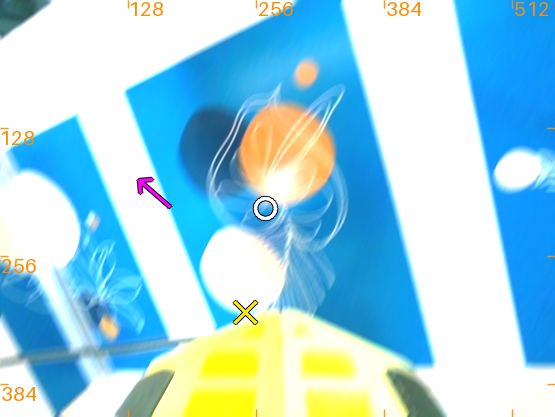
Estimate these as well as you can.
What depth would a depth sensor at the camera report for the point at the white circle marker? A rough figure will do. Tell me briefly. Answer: Roughly 59 cm from the viewpoint.
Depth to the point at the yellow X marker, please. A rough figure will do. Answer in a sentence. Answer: That's 68 cm.
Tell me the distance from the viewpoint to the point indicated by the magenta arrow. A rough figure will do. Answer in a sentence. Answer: The camera is 67 cm from the point indicated by the magenta arrow.
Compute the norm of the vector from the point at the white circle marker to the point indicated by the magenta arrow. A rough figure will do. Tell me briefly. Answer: Best guess: 27 cm.
